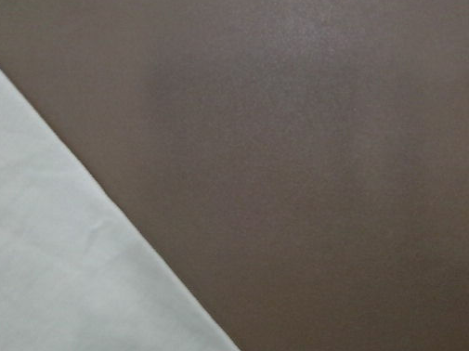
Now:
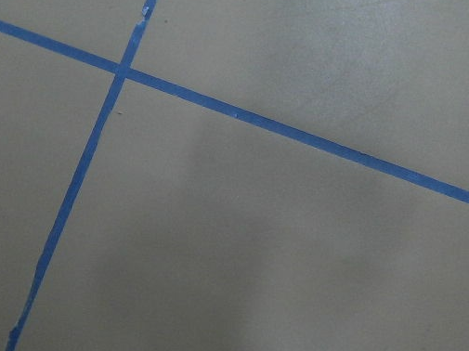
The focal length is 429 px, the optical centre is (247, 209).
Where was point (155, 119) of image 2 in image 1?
out of view
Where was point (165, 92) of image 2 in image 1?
out of view
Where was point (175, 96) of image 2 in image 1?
out of view
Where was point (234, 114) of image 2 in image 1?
out of view
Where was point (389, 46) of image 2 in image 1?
out of view
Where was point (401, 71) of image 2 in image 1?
out of view
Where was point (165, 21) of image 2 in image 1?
out of view
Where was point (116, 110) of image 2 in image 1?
out of view
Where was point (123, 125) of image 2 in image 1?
out of view
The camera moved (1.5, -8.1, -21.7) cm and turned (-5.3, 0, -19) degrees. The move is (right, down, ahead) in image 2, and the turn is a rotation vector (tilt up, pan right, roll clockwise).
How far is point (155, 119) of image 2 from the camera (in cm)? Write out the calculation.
Match in image 1: out of view, so can't triangulate
Depth ≈ 39.2 cm
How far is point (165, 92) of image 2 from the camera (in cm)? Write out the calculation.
Match in image 1: out of view, so can't triangulate
Depth ≈ 39.4 cm
